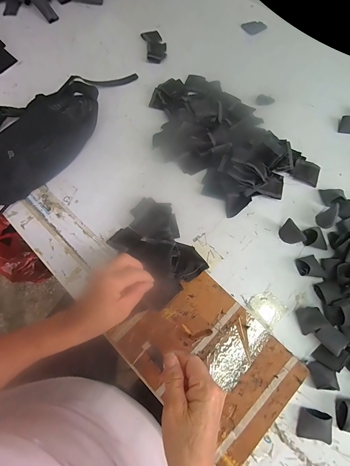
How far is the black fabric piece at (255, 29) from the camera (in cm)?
66.7
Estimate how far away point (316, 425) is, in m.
0.327
